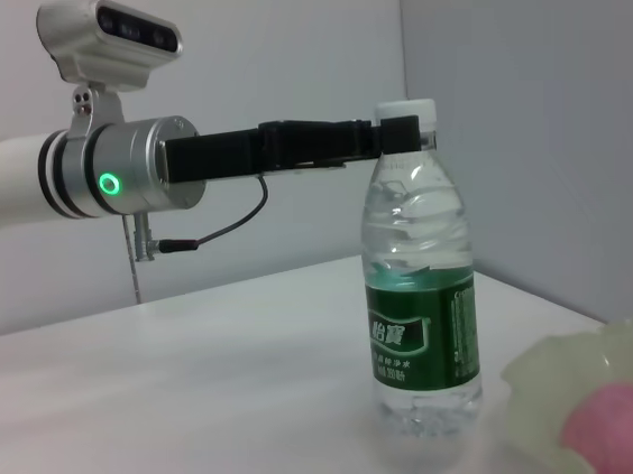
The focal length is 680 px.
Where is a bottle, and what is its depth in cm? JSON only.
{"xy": [416, 258], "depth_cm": 34.9}
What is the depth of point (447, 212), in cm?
35.1
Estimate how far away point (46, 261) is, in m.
0.732
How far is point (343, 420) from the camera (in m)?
0.469
